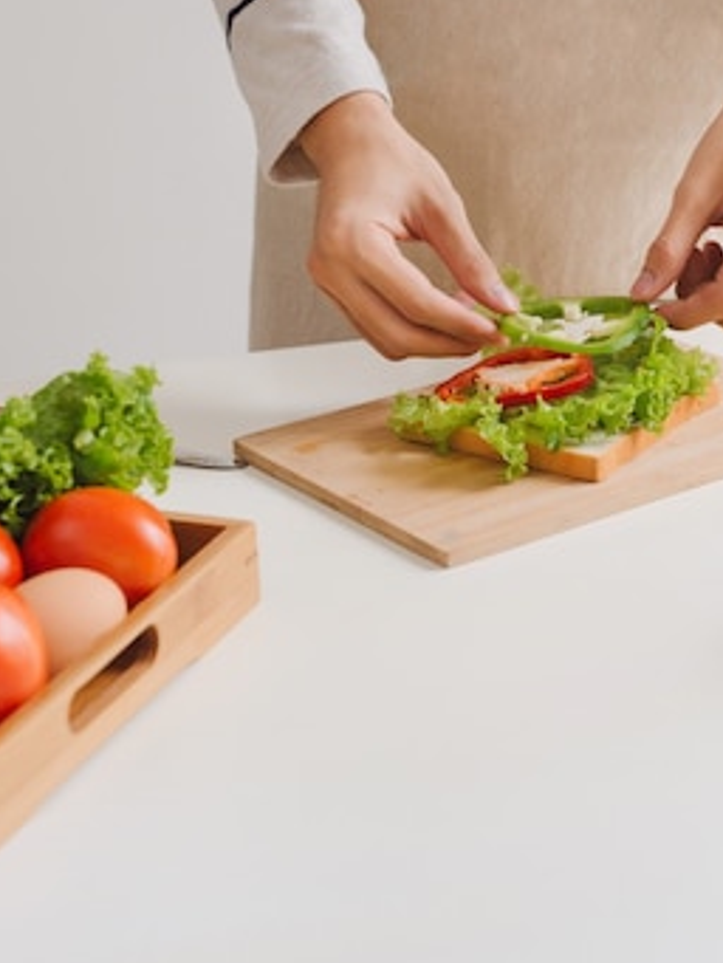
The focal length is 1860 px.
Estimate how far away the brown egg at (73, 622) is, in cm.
90.7
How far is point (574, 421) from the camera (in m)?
1.255
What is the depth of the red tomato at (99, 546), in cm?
96.3
